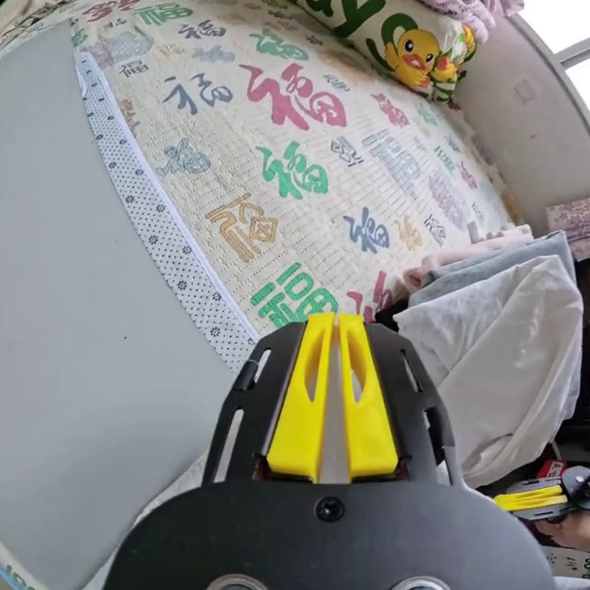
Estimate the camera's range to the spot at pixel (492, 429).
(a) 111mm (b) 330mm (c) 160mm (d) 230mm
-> (d) 230mm
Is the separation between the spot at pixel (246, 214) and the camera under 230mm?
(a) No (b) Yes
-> (a) No
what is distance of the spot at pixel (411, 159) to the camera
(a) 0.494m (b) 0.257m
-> (a) 0.494m
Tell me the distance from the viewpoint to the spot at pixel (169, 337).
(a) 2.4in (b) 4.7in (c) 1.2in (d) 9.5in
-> (d) 9.5in
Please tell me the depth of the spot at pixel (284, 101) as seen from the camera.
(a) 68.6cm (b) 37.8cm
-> (b) 37.8cm
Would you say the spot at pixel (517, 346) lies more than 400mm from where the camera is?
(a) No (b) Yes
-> (a) No
